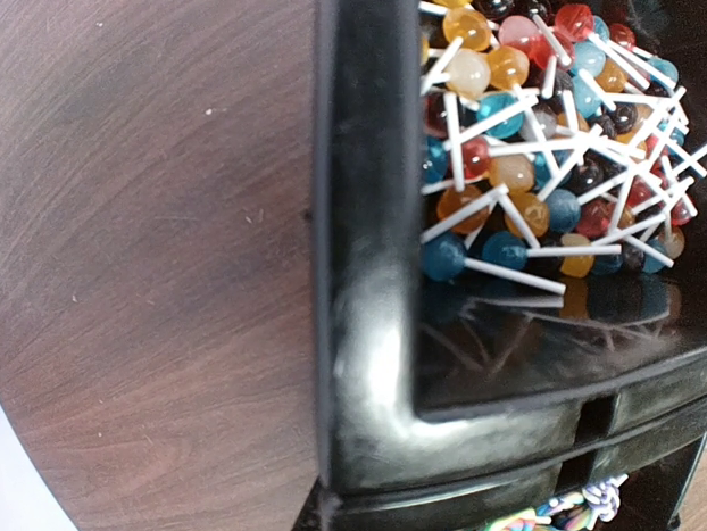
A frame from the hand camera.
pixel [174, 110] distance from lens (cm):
16
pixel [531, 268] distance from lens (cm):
11
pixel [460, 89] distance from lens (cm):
10
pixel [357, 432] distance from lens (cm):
4
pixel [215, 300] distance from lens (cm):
17
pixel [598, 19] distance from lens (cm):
10
